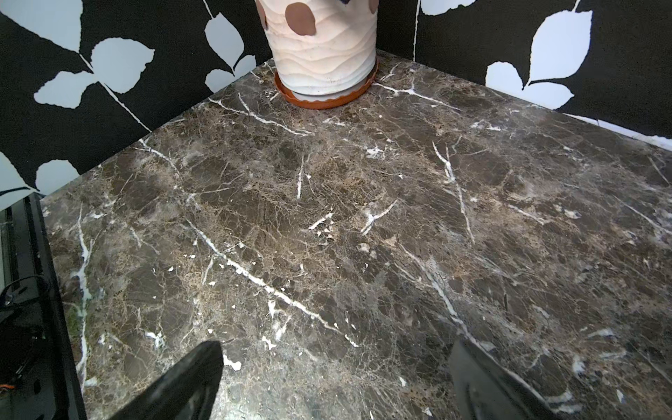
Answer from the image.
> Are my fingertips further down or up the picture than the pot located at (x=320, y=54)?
down
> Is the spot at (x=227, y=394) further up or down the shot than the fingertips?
down
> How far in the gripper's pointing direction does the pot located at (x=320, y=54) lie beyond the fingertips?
about 374 millimetres
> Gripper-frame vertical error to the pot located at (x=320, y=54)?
135 millimetres up
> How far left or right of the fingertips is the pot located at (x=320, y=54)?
24 millimetres to the left
